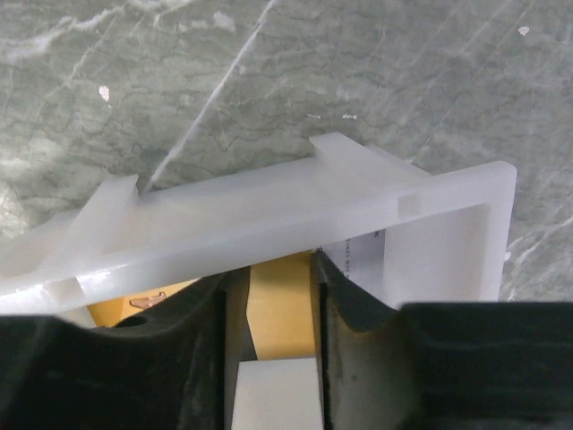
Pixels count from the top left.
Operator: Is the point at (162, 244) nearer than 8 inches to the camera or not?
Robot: yes
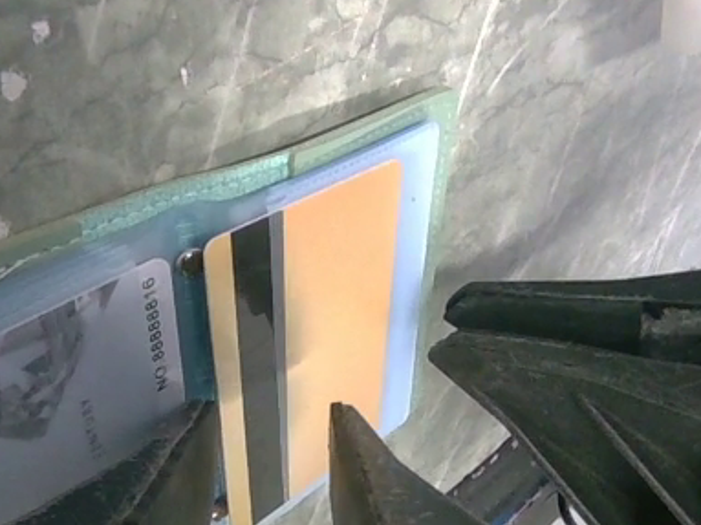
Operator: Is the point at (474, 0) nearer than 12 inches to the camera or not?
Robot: yes
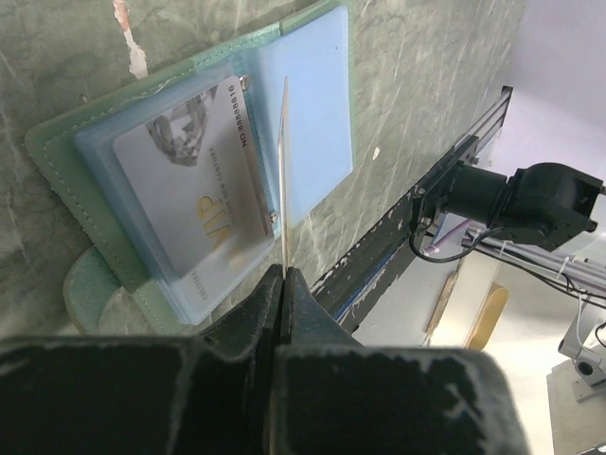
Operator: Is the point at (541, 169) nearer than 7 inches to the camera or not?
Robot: no
